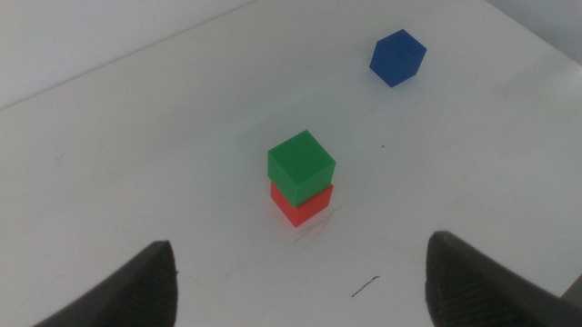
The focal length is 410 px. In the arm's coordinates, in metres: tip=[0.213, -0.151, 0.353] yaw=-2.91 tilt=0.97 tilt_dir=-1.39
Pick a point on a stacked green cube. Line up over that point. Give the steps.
Stacked green cube: pixel (302, 163)
Going straight down, the gripper lands: below the image
Gap right in the image ≈ 0.023 m
Gap up in the image ≈ 0.189 m
Image right, in the arm's axes = (cos(yaw), sin(yaw)) = (cos(-2.91), sin(-2.91)) = (-0.973, -0.230)
Image up, in the arm's axes = (-sin(yaw), cos(yaw)) = (0.230, -0.973)
Move = gap right · image right + gap up · image up = 0.023 · (-0.973, -0.230) + 0.189 · (0.230, -0.973) = (0.021, -0.189) m
Goal = tip + move = (0.213, -0.151) + (0.021, -0.189) = (0.234, -0.340) m
Distance to move = √(0.021² + (-0.189)²) = 0.190 m
Lined up already (within 0.02 m)? 0.190 ≥ 0.02, so no
